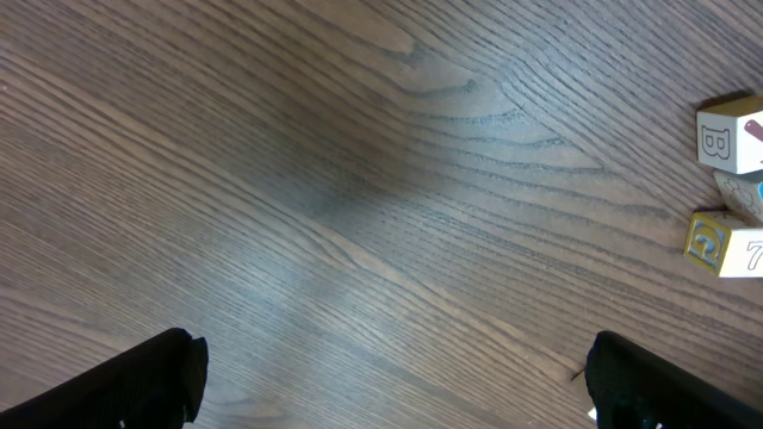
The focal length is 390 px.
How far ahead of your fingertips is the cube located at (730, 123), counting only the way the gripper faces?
Approx. 4.9 inches.
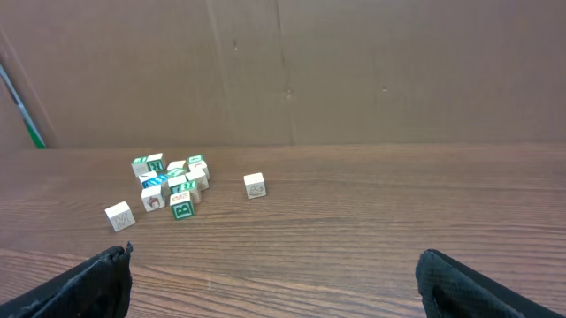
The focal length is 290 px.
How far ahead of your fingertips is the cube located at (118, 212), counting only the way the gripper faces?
Approx. 11.2 inches.
